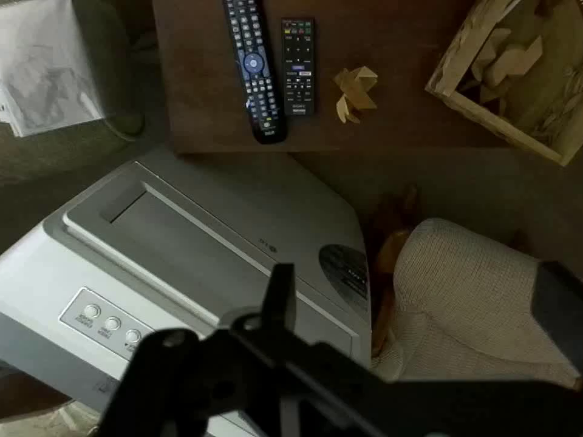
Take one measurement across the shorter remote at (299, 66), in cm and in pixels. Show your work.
Physical size ≈ 4.4 cm
Edges: (283, 66), (314, 66)
Size in the image = 314 - 283 = 31 px
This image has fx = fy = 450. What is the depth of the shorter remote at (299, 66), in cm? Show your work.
Depth = focal length * physical size / size in the image = 450 * 4.4 / 31 = 63.9 cm
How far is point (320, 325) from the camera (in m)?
0.657
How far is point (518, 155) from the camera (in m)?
1.318
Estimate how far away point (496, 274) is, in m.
0.907
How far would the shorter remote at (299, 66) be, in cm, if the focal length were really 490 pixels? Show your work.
Depth = focal length * physical size / size in the image = 490 * 4.4 / 31 = 69.5 cm
